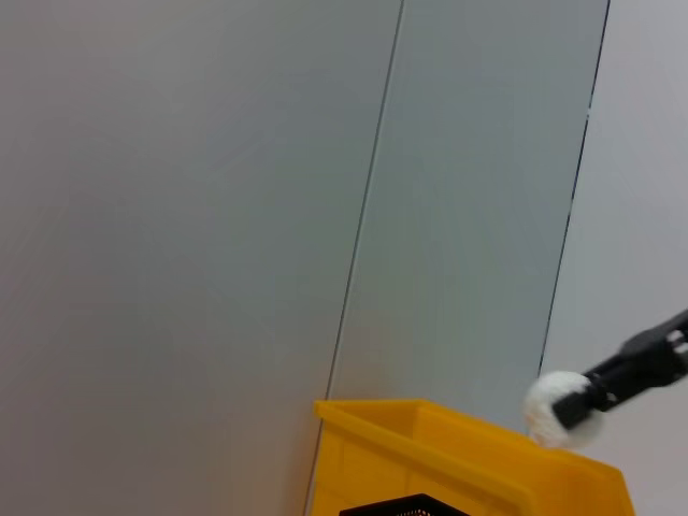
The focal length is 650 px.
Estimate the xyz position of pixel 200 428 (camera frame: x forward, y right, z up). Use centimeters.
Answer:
(44.8, -9.3, -11.4)

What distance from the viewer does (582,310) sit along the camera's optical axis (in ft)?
2.679

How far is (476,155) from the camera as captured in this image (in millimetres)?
664

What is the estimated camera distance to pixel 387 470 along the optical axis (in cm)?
45.8

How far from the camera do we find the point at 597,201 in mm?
824

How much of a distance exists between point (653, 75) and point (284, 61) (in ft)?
1.803

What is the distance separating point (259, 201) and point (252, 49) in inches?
4.00

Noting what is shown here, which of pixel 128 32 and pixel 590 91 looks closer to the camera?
pixel 128 32

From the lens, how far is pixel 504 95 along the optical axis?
68.9 cm

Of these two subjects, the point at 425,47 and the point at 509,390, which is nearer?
the point at 425,47

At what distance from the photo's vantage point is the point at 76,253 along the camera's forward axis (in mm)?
370

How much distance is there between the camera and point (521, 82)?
2.340 ft

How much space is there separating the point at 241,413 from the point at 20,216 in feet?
0.683

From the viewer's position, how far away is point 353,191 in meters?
0.533

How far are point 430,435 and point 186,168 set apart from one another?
323 millimetres

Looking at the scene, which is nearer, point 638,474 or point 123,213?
point 123,213

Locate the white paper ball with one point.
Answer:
(543, 406)

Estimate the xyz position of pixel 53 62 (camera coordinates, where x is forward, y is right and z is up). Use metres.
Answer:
(0.348, -0.149, 0.105)

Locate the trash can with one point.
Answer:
(473, 463)
